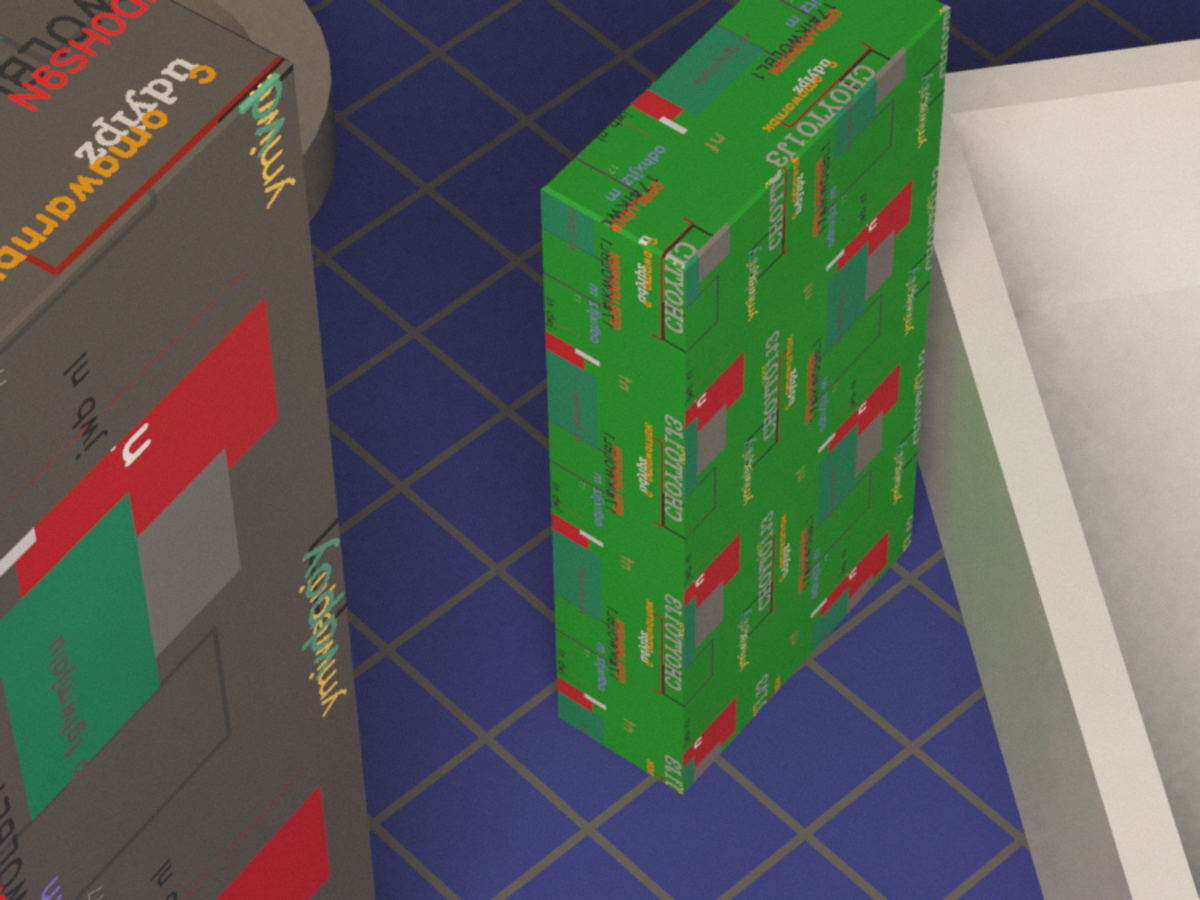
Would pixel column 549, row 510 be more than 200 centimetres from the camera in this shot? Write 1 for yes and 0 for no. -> 0
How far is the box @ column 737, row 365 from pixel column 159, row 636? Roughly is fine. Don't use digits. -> Eighteen centimetres.
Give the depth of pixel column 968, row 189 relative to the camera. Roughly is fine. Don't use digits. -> Ninety-two centimetres.
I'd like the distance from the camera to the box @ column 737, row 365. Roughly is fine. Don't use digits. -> Eighty-two centimetres.
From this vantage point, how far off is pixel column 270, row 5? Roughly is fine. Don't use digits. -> One hundred three centimetres.
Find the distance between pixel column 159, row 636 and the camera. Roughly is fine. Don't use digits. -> Sixty-eight centimetres.
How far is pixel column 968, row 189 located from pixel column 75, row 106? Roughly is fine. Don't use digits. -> Thirty-four centimetres.
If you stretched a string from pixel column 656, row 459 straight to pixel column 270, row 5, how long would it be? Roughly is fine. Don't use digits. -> Twenty-five centimetres.
